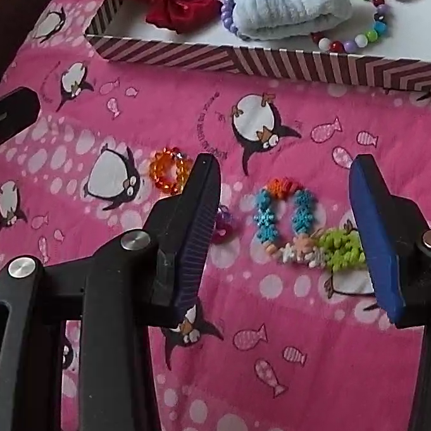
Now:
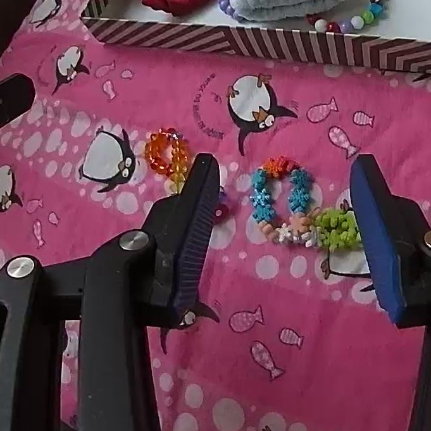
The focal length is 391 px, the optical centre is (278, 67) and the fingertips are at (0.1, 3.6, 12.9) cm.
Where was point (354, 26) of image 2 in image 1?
[358, 44]
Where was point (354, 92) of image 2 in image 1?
[358, 112]
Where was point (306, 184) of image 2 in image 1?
[310, 205]
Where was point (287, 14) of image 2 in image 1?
[291, 33]
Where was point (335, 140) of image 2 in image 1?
[339, 160]
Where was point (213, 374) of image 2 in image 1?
[217, 391]
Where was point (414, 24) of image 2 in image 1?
[418, 42]
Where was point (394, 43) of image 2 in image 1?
[398, 63]
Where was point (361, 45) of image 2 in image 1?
[364, 65]
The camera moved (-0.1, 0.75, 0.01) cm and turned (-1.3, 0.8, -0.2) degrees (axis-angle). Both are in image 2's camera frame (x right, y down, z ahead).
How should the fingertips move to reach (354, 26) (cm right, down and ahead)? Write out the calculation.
Match in image 1: (358, 44)
Lens distortion: small
With the camera's turn undone = (358, 44) rotated by (1.3, -0.8, 0.2) degrees = (353, 35)
Shift in y = 35 - 26 = 9 px, too small to triangulate
Depth by eye ~ 27.8 cm
Right of the camera = (x - centre x) * depth / focal length = (354 - 278) * 27.8 / 391 = 5.4 cm
Down from the camera = (y - centre y) * depth / focal length = (26 - 67) * 27.8 / 391 = -2.9 cm
Offset = (right, down, depth) - fingertips = (5.4, -2.9, 27.8) - (0.1, 3.6, 12.9) = (5.3, -6.5, 14.9) cm
Is that point where the fingertips would close? no
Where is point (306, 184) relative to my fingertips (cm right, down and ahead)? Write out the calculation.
Match in image 1: (310, 205)
Lens distortion: too large to triangulate
Depth by eye ~ 22.4 cm
Right of the camera ~ 1.7 cm
Down from the camera ~ 7.0 cm
Offset = (right, down, depth) - fingertips = (1.7, 7.0, 22.4) - (0.1, 3.6, 12.9) = (1.6, 3.4, 9.5) cm
Is that point where the fingertips would close? no
